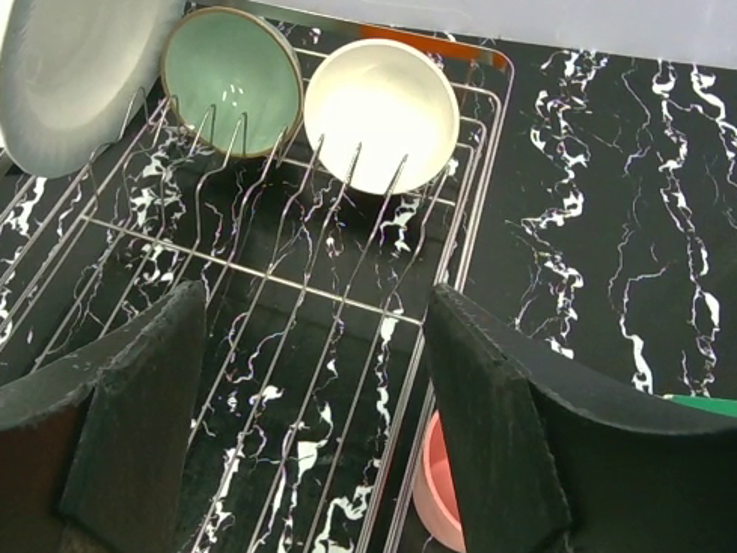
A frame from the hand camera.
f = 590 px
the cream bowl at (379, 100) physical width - 11.3cm
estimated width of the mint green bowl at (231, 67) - 11.4cm
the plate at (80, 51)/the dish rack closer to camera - the plate
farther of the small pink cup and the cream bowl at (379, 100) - the cream bowl
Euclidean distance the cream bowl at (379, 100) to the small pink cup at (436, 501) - 27.6cm
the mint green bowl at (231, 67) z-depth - 47.6cm
